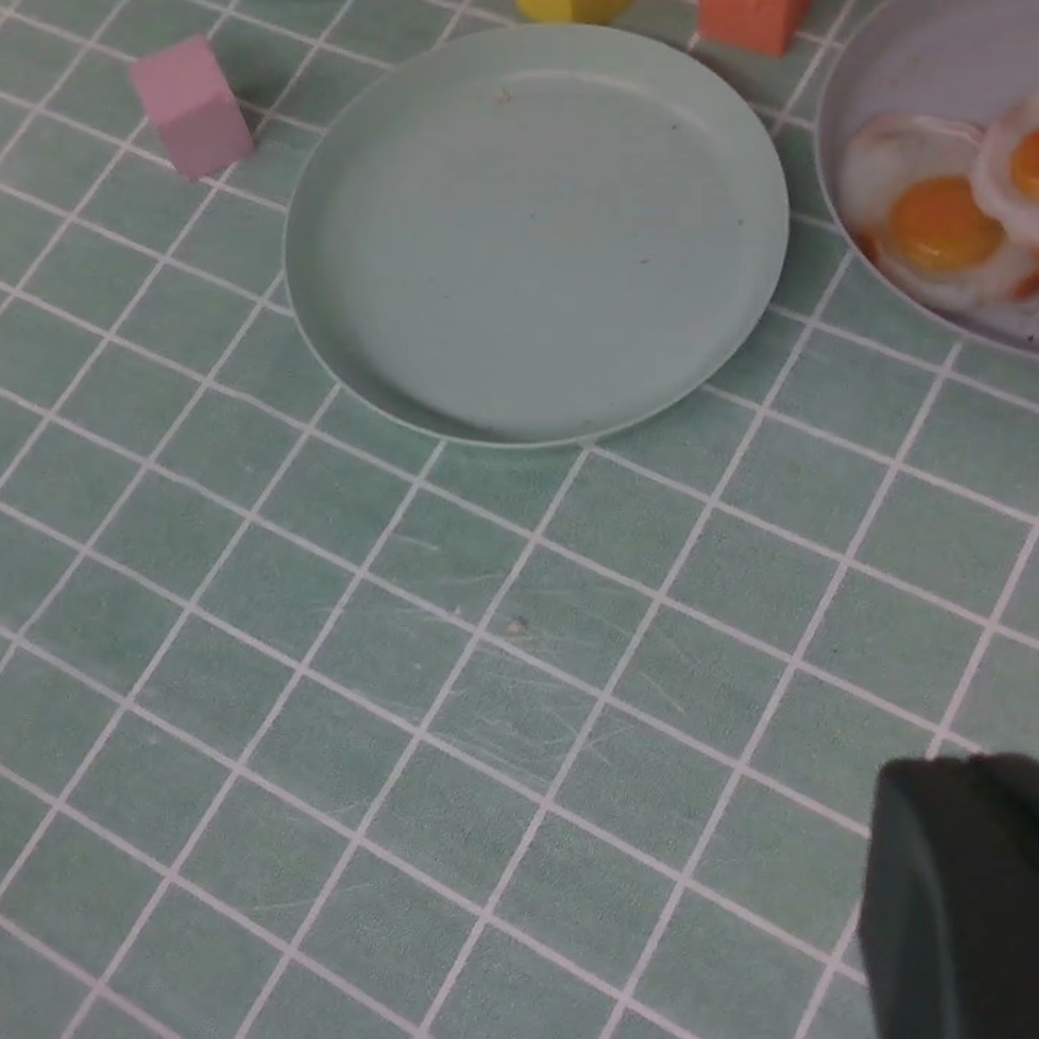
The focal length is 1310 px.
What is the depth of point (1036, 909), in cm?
8.8
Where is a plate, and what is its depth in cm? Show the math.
Location: (537, 226)
Opposite edges: (285, 235), (786, 235)
Size in the image = 786 - 285 = 501 px
Actual size: about 18.8 cm
Distance = focal length * actual size / size in the image = 1310 * 18.8 / 501 = 49.2 cm
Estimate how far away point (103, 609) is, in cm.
47.4
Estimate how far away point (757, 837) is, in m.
0.407
